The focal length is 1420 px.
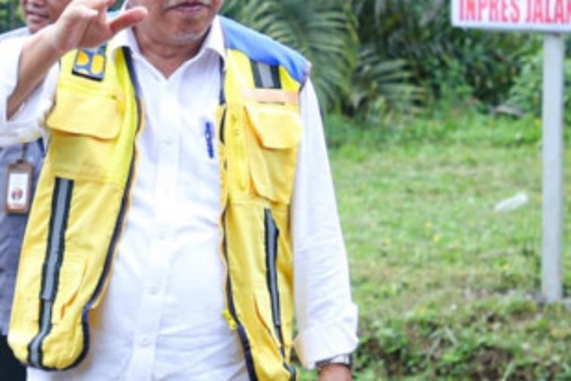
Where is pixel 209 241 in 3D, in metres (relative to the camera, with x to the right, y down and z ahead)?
(-0.14, 0.10, 2.69)

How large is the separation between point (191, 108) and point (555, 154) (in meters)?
4.36

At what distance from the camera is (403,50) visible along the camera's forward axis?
13.5 metres

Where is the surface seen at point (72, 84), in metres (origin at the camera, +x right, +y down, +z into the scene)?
(-0.41, -0.20, 2.68)

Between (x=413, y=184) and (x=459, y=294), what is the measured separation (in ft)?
9.63

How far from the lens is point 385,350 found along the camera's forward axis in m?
6.56

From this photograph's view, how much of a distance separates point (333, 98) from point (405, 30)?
1988 millimetres

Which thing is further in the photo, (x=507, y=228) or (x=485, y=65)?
(x=485, y=65)

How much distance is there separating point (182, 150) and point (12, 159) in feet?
4.16

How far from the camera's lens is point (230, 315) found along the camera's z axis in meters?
2.65

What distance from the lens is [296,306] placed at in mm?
2883

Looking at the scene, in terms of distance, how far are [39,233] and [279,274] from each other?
48cm

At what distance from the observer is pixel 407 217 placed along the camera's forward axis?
885 centimetres

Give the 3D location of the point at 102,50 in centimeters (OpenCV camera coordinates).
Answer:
(-35, -27, 272)

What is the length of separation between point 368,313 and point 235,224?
4.23 m

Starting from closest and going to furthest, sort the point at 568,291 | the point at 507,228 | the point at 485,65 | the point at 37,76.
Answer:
the point at 37,76, the point at 568,291, the point at 507,228, the point at 485,65

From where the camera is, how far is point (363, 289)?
23.8 ft

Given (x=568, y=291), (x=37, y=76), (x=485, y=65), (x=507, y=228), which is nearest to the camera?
(x=37, y=76)

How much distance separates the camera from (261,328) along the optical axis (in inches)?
105

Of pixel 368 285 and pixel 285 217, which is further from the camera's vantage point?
pixel 368 285

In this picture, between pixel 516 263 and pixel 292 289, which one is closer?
pixel 292 289

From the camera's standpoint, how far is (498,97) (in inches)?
546

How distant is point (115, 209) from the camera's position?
104 inches
